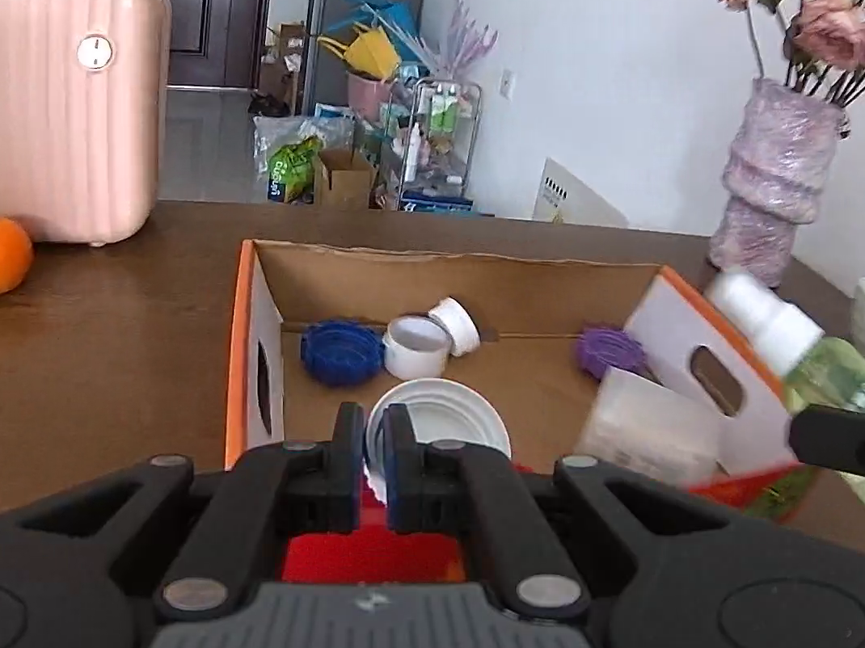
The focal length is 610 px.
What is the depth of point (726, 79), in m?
0.943
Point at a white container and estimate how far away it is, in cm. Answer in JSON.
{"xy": [645, 427], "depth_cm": 31.7}
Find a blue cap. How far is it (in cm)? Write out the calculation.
Location: (339, 351)
Opposite edges: (300, 353), (382, 353)
Span in pixels = 382 - 300 = 82 px
True span ≈ 5.2 cm
Depth = focal length · true span / span in pixels = 610 · 5.2 / 82 = 38.7 cm
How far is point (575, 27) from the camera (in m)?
1.470
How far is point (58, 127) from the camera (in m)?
0.423
